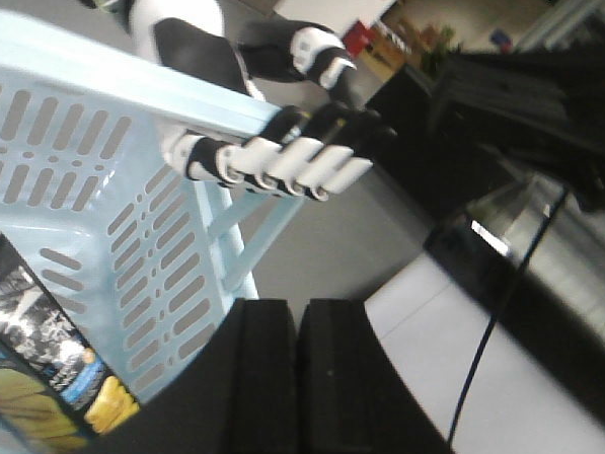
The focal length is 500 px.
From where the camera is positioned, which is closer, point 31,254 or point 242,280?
point 242,280

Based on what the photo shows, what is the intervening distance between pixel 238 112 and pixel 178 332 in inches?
7.19

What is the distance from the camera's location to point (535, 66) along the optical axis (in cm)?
22.4

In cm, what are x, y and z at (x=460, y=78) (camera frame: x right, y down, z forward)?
(7.2, -6.8, 22.6)

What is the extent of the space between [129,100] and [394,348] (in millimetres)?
826

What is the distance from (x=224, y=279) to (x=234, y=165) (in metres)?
0.109

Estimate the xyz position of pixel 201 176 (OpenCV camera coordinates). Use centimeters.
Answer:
(-4.9, -2.4, 23.9)

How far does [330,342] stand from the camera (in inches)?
3.62

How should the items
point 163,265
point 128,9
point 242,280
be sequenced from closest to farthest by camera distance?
1. point 128,9
2. point 242,280
3. point 163,265

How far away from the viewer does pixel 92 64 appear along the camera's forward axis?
0.622 ft

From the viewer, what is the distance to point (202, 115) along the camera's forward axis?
0.712 feet

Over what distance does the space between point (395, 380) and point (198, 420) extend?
3.3 centimetres

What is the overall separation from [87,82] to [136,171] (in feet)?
0.683

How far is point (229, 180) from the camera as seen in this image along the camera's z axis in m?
0.237

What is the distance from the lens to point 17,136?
0.332 meters

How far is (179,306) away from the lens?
0.354 metres

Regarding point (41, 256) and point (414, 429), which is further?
point (41, 256)

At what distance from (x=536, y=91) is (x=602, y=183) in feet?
0.159

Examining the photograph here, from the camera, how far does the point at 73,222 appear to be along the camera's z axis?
0.420 metres

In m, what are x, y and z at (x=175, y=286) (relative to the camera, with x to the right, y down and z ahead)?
(-0.091, 0.042, 0.360)

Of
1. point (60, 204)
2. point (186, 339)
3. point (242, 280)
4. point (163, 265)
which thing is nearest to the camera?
point (242, 280)

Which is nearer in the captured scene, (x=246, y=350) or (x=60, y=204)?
(x=246, y=350)

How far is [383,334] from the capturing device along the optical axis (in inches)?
37.32
